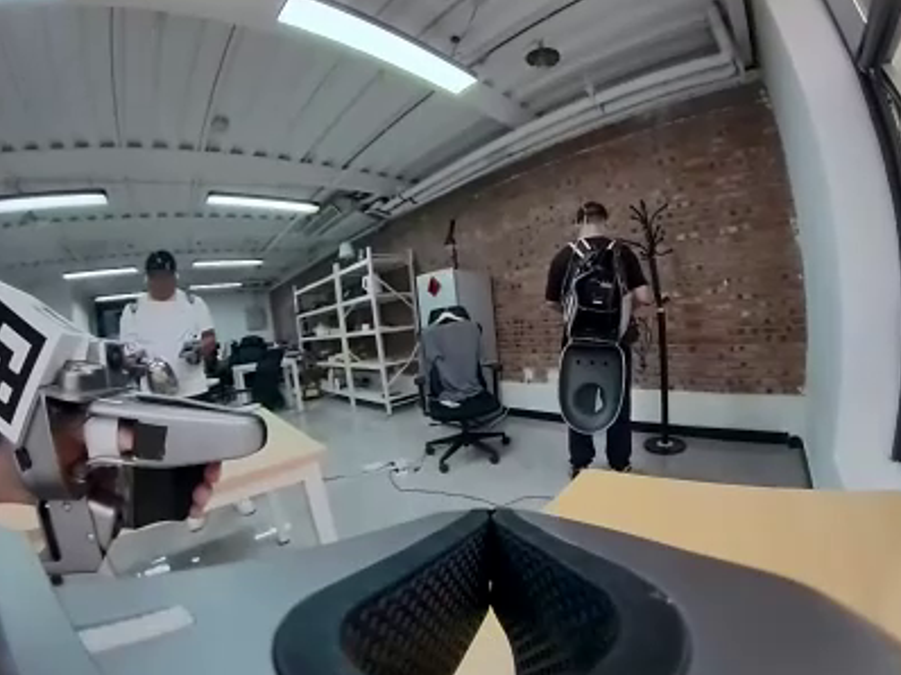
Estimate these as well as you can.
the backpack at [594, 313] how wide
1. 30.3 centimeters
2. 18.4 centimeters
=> 1.
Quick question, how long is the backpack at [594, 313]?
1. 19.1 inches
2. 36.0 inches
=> 1.
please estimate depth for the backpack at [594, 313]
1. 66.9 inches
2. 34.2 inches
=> 1.
